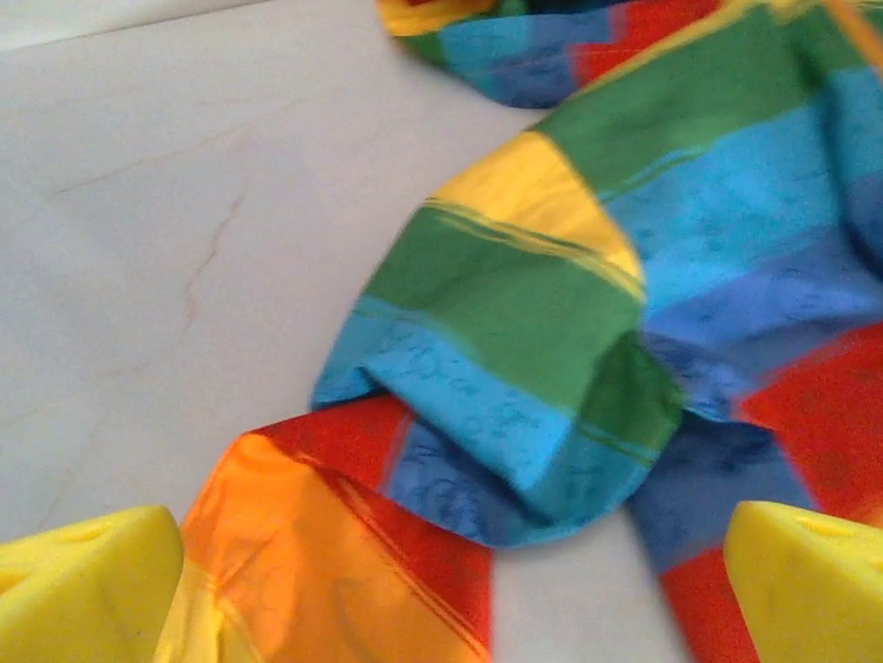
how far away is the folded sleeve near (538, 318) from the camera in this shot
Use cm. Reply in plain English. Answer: Around 19.8 centimeters.
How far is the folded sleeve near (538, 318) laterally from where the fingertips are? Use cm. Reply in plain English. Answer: Roughly 3.3 centimeters right.
